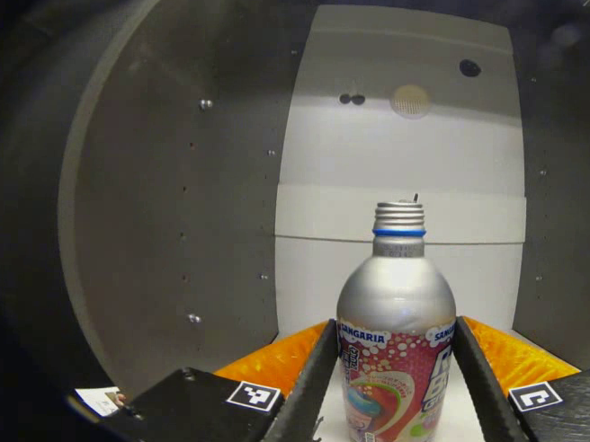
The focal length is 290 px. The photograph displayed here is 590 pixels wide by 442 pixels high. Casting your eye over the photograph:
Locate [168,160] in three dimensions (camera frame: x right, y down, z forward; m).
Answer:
(-0.076, -0.035, 0.153)

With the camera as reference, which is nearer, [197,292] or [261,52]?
[197,292]

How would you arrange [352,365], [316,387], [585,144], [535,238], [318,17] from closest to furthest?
1. [316,387]
2. [352,365]
3. [585,144]
4. [535,238]
5. [318,17]

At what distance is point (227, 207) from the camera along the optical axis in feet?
0.775

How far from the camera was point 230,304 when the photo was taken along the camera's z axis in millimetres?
242

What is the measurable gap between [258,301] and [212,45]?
0.891 ft

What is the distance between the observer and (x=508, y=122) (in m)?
0.292

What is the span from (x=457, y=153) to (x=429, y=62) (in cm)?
16.4

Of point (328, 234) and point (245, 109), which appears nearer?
point (245, 109)

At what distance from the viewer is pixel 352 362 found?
126 mm

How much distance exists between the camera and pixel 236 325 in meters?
0.250

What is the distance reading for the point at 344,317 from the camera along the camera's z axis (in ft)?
0.421

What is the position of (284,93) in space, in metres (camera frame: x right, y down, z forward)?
(-0.024, -0.176, 0.332)

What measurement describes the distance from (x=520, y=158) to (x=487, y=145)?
0.181 feet

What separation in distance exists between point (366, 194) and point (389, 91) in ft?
0.539

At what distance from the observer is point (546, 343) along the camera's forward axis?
0.215 meters

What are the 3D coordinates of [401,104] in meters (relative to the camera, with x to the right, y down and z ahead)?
(0.131, -0.174, 0.328)

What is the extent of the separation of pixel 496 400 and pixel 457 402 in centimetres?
19.5

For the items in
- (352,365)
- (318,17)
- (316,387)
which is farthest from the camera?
(318,17)

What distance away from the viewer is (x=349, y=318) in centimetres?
12.5

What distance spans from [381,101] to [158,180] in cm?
30.5

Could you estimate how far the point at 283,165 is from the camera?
0.360m

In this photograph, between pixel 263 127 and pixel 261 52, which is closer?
pixel 261 52
